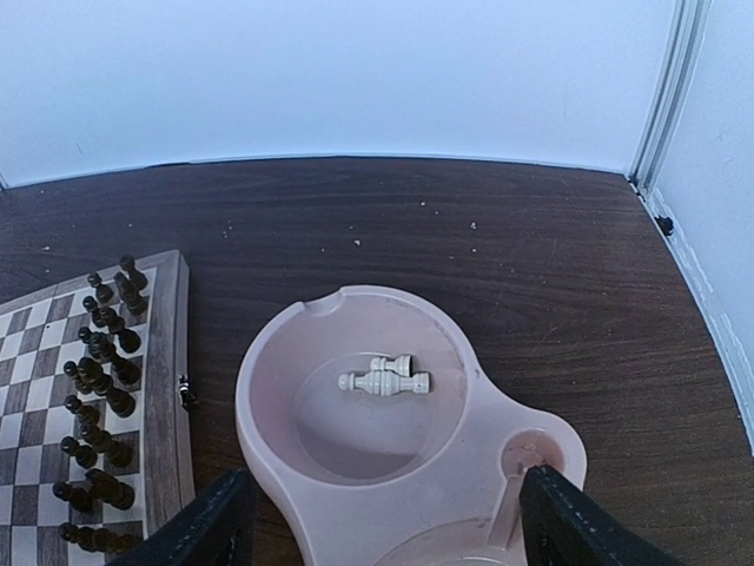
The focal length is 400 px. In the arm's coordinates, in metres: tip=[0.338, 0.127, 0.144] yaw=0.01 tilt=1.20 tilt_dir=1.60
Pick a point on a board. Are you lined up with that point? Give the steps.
Board: at (40, 323)
Where the gripper would land if it went straight down: (398, 538)
Offset right in the image ~ -0.325 m
Offset up in the image ~ 0.138 m
Image right, in the arm's axes = (cos(yaw), sin(yaw)) = (cos(0.01), sin(0.01)) = (1.000, 0.010)
Image up, in the arm's axes = (-sin(yaw), cos(yaw)) = (-0.010, 1.000)
Move = offset right * image right + offset up * image up = -0.325 * (1.000, 0.010) + 0.138 * (-0.010, 1.000) = (-0.326, 0.135) m
New position = tip + move = (0.338, 0.127) + (-0.326, 0.135) = (0.012, 0.262) m
Length of the move = sqrt((-0.326)**2 + 0.135**2) = 0.353 m
Lined up (within 0.02 m)? 0.353 >= 0.02, so no
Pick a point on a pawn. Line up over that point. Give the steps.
Pawn: at (137, 277)
Where the gripper would land if it went straight down: (398, 538)
Offset right in the image ~ -0.214 m
Offset up in the image ~ 0.182 m
Image right, in the arm's axes = (cos(yaw), sin(yaw)) = (cos(0.01), sin(0.01)) = (1.000, 0.010)
Image up, in the arm's axes = (-sin(yaw), cos(yaw)) = (-0.010, 1.000)
Move = offset right * image right + offset up * image up = -0.214 * (1.000, 0.010) + 0.182 * (-0.010, 1.000) = (-0.216, 0.180) m
New position = tip + move = (0.338, 0.127) + (-0.216, 0.180) = (0.122, 0.307) m
Length of the move = sqrt((-0.216)**2 + 0.180**2) = 0.281 m
Already lined up (within 0.02 m)? 0.281 >= 0.02, so no
